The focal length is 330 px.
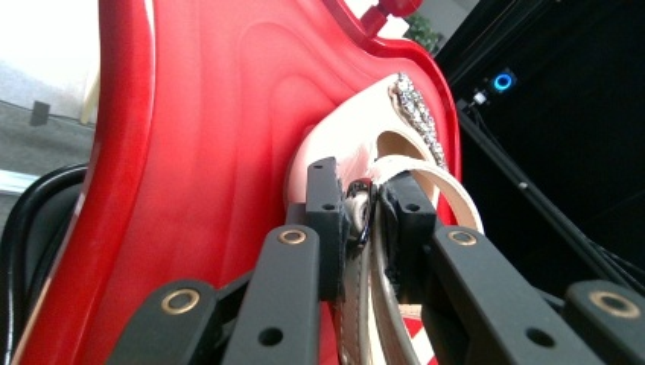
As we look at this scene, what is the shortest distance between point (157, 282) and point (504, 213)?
48.67 inches

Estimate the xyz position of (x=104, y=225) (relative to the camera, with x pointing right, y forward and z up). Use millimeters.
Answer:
(-64, 97, -13)

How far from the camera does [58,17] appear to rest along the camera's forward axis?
1663mm

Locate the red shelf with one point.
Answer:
[206, 137]

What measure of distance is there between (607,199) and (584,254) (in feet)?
0.72

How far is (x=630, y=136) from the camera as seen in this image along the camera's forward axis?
0.99 metres

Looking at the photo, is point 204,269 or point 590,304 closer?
point 590,304

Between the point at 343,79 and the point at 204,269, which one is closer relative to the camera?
the point at 204,269

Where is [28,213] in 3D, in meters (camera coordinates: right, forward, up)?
(-0.204, 0.227, -0.021)

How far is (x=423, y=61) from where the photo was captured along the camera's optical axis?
285mm

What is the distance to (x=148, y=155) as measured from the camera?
0.12 m

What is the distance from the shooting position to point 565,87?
1.11m

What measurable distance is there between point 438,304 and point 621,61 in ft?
4.45

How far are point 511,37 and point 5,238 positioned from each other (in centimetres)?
143.7

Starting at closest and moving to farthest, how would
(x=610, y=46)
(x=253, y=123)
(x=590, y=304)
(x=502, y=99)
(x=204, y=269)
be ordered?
(x=590, y=304), (x=204, y=269), (x=253, y=123), (x=610, y=46), (x=502, y=99)

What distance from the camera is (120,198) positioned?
0.329 ft

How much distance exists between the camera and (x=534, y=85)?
116.8 cm

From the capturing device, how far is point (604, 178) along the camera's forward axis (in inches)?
40.34
